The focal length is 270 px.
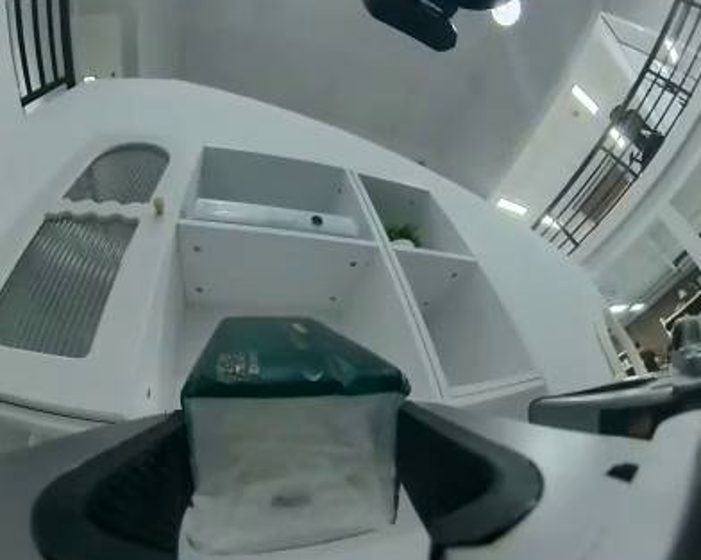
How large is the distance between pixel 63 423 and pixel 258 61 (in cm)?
435.0

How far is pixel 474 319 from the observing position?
2.145ft

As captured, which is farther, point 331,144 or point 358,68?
point 358,68

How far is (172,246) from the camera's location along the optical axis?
0.369 metres

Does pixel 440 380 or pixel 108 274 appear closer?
pixel 108 274

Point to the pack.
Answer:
[295, 424]

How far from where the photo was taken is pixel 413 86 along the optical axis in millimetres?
3440

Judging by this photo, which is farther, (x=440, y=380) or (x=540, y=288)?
(x=540, y=288)

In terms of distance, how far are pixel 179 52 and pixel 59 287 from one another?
4.746m

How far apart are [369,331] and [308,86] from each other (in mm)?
3989

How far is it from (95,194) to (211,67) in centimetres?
415.6

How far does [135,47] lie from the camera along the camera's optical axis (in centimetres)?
192.0

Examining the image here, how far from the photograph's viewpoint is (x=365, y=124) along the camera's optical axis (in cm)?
380.8

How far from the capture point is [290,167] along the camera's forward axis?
67.8cm

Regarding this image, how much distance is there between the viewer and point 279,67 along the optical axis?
305.0 cm

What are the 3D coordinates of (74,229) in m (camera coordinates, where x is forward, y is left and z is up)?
(0.278, 0.422, 0.077)

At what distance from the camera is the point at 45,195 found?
27.7cm

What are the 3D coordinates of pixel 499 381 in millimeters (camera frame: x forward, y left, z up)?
(439, -259, -172)
